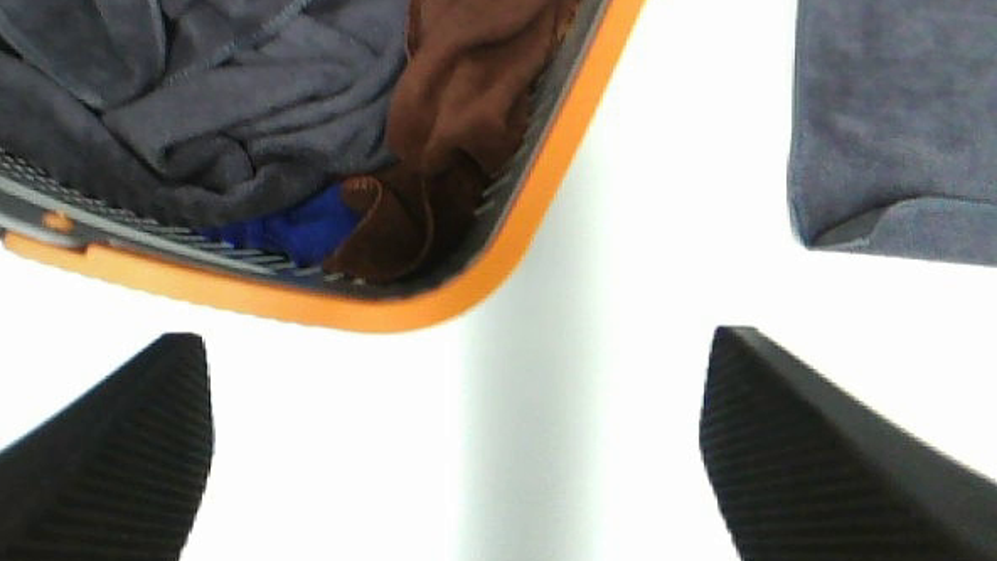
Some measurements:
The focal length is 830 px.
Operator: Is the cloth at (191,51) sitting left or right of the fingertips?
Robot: left
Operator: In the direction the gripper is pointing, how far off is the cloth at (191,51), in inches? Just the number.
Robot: 10.7
